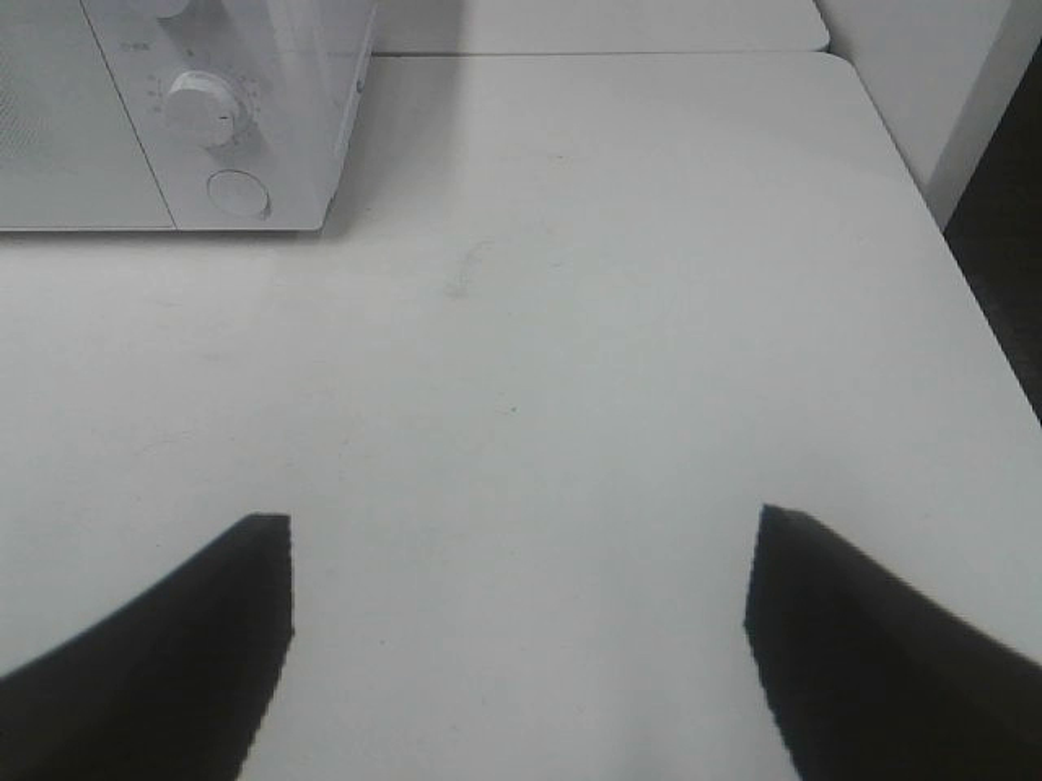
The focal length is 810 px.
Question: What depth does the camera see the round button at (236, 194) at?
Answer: about 0.494 metres

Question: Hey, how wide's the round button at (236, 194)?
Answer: about 0.036 metres

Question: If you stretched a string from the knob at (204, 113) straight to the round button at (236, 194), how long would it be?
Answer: about 0.067 metres

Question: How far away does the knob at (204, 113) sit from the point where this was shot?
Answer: about 0.435 metres

